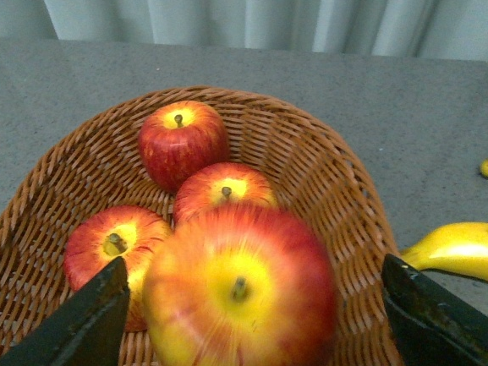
In the plane normal to the approach direction, the tool must move to align with the blurred red-yellow apple at column 239, row 297 by 0.002 metres left and 0.005 metres down.
